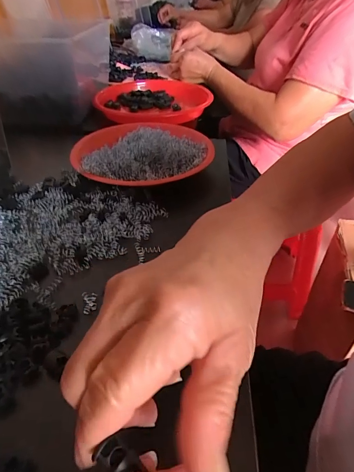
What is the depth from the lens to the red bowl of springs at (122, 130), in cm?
43.8
